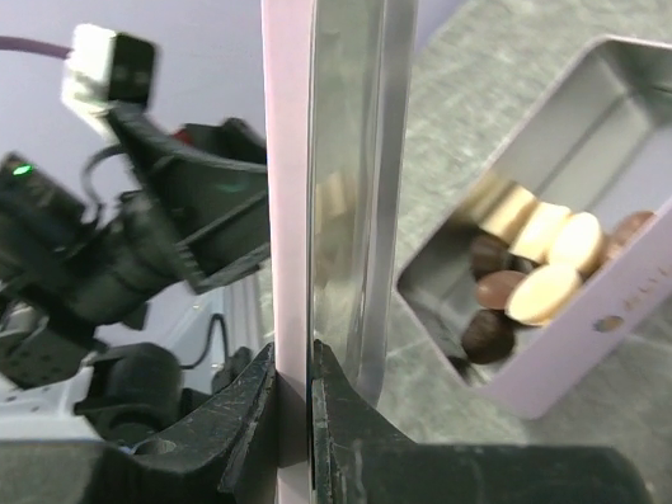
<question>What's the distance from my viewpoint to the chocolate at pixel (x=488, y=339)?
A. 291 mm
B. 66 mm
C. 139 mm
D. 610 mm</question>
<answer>A</answer>
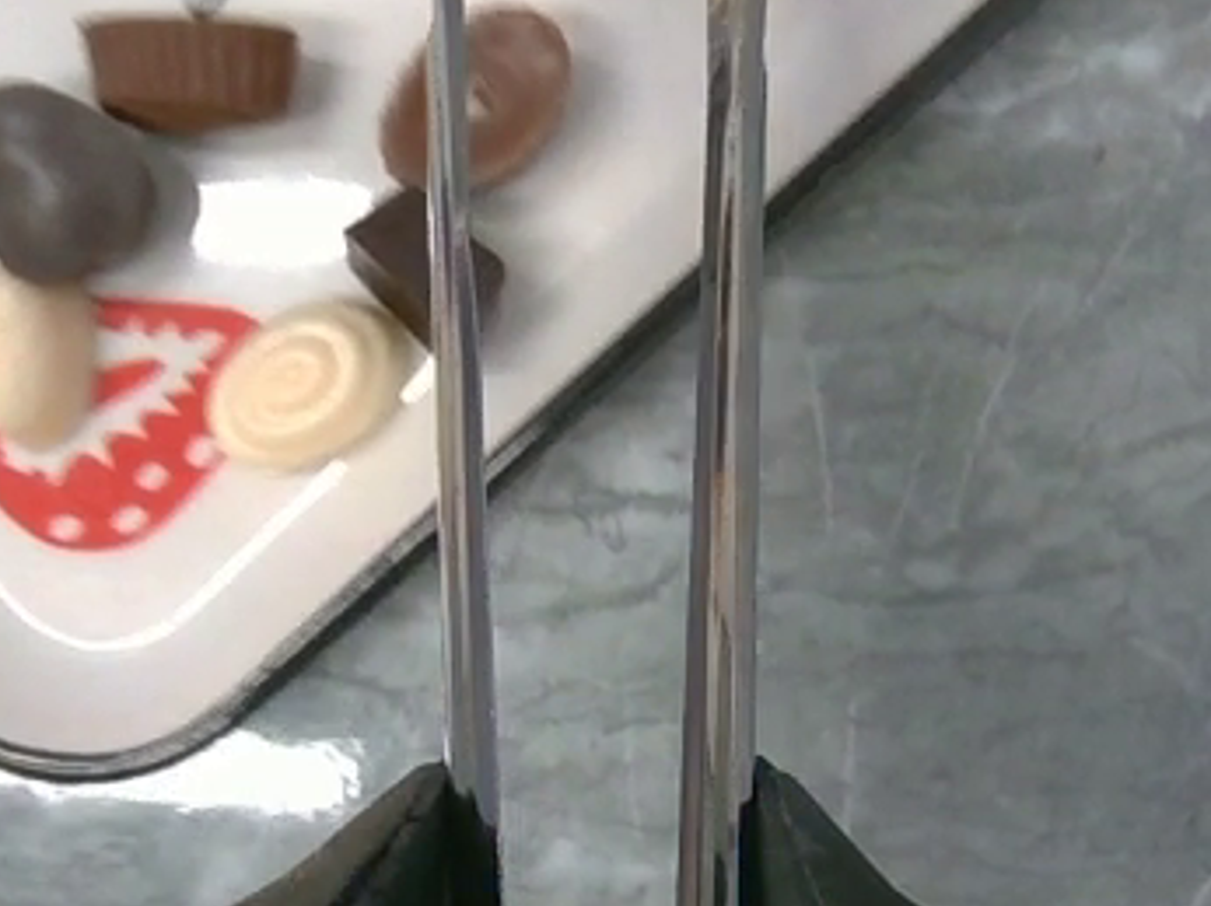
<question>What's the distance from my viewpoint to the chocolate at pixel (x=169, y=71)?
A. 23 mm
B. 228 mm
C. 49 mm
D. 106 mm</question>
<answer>B</answer>
